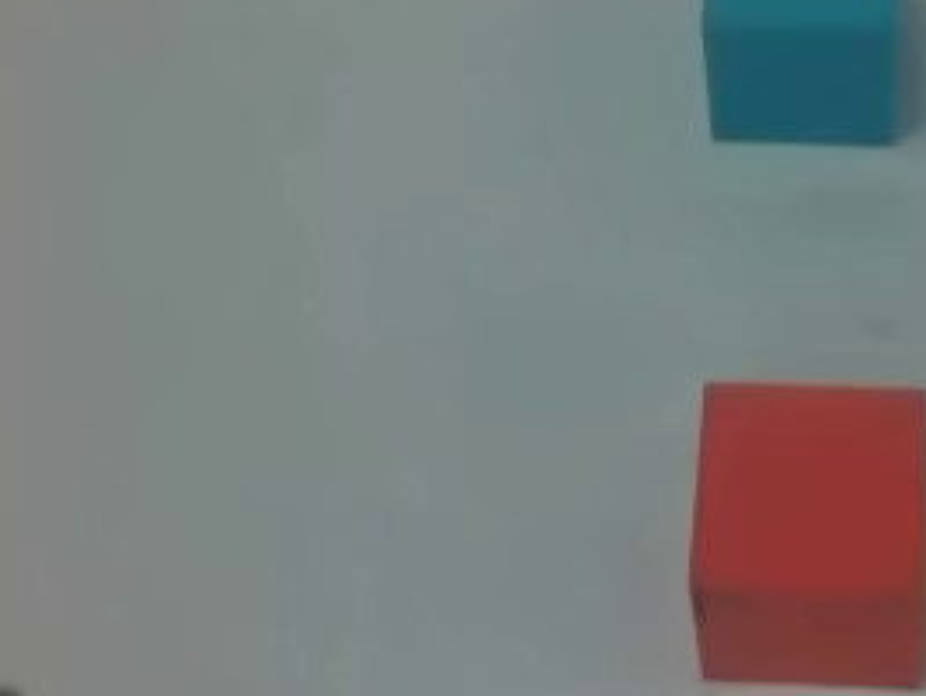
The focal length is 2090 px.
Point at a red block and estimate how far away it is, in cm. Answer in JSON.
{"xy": [812, 502], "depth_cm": 36.0}
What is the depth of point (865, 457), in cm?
36.4
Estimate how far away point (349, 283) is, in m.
0.440
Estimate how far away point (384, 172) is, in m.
0.459
